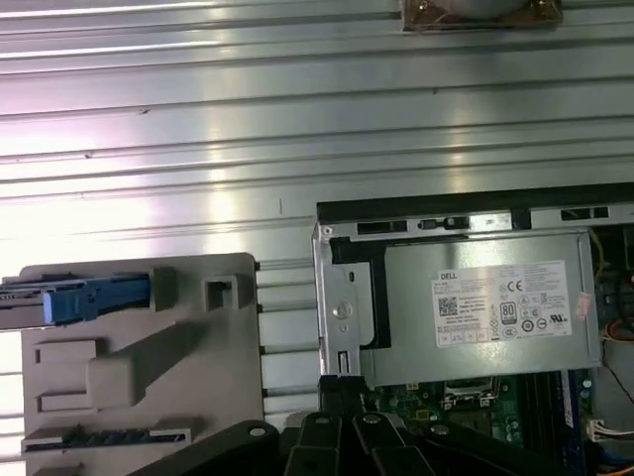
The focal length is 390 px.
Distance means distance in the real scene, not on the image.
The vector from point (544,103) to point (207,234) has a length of 14.0 inches.
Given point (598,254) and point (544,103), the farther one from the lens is point (544,103).
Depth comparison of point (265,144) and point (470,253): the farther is point (265,144).
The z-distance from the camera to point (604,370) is 14.6 inches.
